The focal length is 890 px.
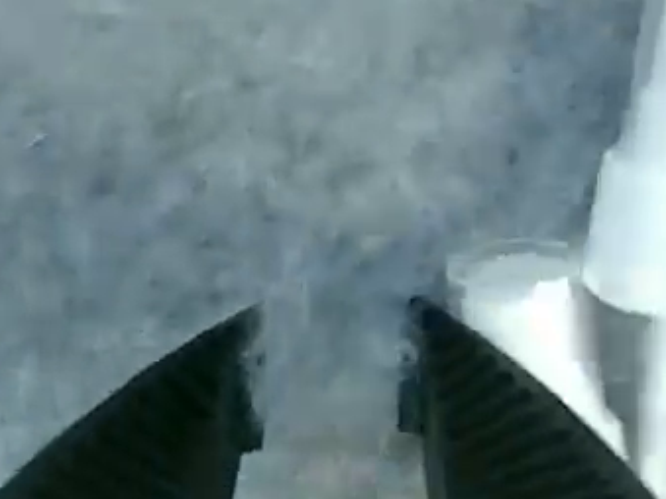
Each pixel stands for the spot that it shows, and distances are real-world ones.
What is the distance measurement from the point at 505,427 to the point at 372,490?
40 mm

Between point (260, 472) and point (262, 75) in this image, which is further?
point (260, 472)

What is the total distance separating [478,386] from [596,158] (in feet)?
0.105

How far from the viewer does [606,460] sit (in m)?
0.096

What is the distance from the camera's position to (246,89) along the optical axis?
0.358 ft

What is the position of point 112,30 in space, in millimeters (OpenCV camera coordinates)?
(-27, -27, 106)

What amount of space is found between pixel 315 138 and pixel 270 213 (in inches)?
0.47

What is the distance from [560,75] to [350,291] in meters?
0.039

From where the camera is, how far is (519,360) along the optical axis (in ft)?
0.373

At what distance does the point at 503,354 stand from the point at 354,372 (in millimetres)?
22

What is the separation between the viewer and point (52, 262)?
0.120 metres

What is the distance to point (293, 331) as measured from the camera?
124 mm

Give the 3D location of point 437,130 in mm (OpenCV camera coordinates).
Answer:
(13, -15, 111)

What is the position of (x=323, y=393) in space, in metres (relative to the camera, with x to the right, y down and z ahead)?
(-0.001, 0.021, 0.128)

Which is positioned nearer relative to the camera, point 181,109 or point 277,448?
point 181,109

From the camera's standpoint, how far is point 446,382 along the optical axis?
0.110 metres

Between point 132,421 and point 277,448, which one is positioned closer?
point 132,421

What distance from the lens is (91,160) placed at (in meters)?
0.114

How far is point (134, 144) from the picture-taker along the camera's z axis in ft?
0.369

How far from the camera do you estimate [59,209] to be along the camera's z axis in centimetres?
11.7
